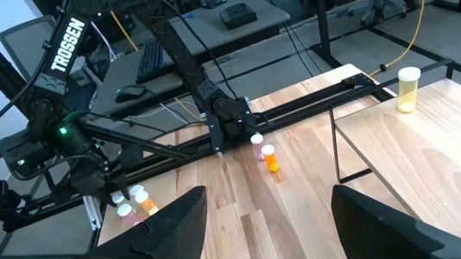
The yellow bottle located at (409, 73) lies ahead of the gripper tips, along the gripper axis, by 30cm.
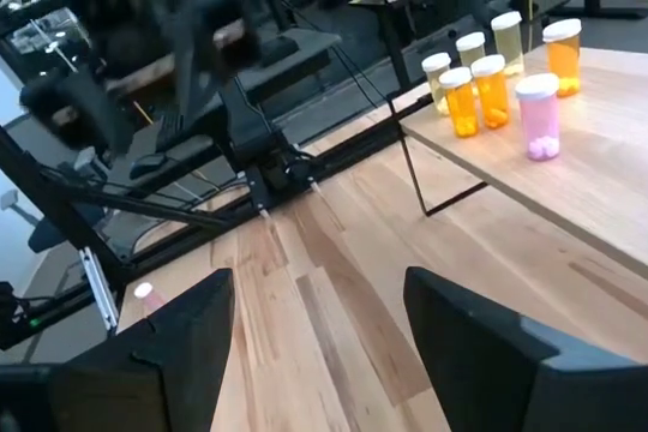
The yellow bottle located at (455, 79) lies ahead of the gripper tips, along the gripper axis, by 27cm.
